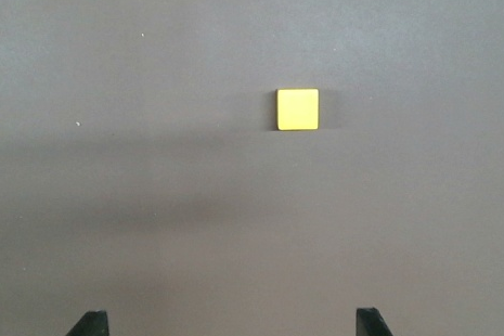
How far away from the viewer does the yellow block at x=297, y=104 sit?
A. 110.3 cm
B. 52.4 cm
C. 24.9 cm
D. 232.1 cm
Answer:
B. 52.4 cm
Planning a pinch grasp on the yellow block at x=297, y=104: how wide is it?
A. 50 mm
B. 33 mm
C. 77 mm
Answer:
A. 50 mm
